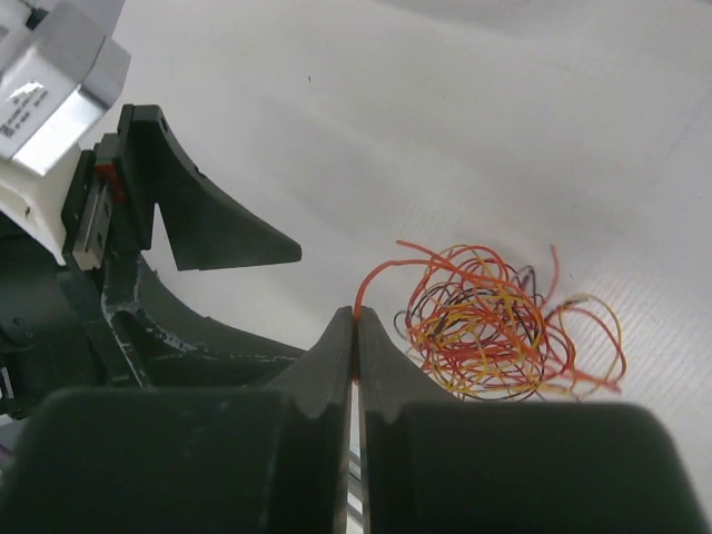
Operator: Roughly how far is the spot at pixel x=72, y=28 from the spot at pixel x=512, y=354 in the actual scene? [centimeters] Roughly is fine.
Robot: 33 centimeters
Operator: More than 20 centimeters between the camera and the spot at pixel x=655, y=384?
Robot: yes
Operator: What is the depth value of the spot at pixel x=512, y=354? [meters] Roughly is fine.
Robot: 0.34 meters
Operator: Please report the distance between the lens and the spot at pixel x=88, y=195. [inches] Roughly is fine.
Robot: 7 inches
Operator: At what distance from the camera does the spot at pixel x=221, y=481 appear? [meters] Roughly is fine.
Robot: 0.03 meters
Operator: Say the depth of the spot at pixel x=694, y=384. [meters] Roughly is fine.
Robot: 0.30 meters
